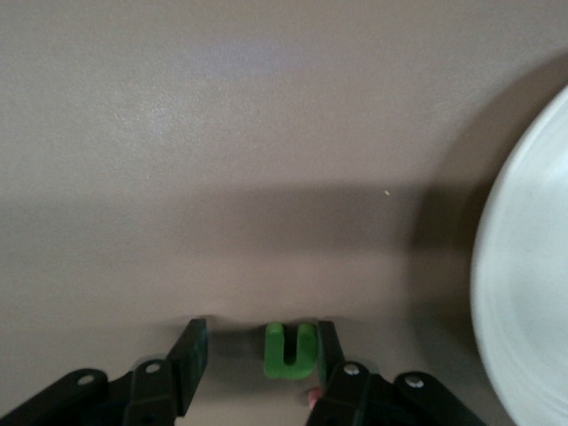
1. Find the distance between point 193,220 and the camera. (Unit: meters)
about 0.150 m
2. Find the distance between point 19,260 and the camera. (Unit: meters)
about 0.152 m
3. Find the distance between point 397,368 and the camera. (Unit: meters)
about 0.161 m
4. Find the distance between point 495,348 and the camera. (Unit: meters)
about 0.140 m
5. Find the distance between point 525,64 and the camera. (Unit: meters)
about 0.141 m
